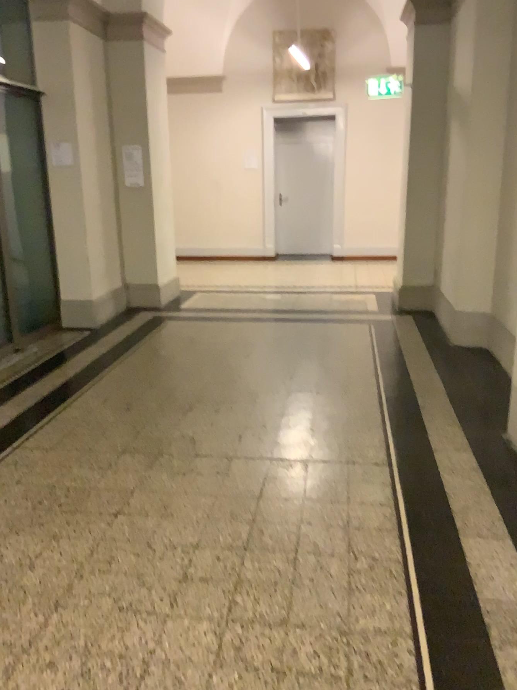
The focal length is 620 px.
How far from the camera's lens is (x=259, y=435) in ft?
11.6

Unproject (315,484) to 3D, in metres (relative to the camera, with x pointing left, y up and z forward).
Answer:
(-0.27, -0.67, 2.98)

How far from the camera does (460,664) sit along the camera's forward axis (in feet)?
6.18

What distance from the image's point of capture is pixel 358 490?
292cm

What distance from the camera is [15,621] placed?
82.1 inches

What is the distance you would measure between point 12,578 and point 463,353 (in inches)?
150

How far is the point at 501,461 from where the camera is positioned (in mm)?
3195

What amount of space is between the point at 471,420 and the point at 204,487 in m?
1.71

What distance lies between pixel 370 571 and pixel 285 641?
18.9 inches

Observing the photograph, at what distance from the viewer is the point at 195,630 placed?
2040mm

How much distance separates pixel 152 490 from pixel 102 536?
0.41 metres

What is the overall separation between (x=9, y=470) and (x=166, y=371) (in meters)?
1.72

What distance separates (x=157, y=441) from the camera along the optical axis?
11.4 feet

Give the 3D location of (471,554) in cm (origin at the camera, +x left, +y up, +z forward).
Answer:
(-82, -80, 240)

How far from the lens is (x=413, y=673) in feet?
6.08

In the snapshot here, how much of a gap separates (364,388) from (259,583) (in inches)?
86.4

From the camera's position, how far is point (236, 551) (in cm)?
246

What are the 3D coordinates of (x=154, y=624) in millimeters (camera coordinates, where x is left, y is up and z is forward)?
(342, -923, 2066)
